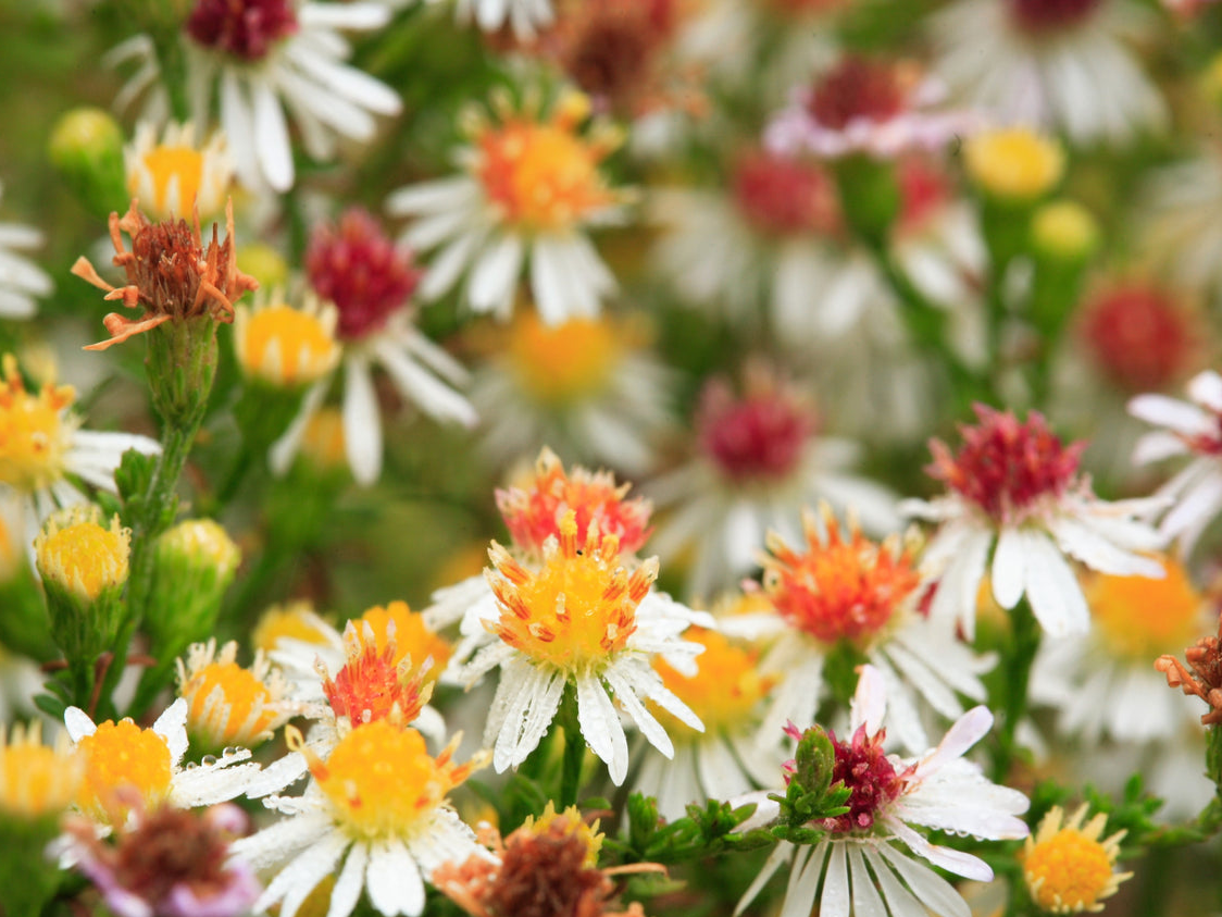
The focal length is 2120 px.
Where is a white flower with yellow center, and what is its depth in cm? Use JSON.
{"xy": [578, 648], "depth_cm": 10.8}
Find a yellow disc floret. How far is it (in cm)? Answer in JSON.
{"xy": [384, 779], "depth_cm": 10.1}
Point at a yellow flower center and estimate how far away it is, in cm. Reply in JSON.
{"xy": [569, 602], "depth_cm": 10.8}
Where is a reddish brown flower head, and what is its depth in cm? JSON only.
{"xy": [166, 274], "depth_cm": 10.9}
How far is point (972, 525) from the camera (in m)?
0.125
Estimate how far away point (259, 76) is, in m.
0.137
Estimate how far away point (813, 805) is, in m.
0.103
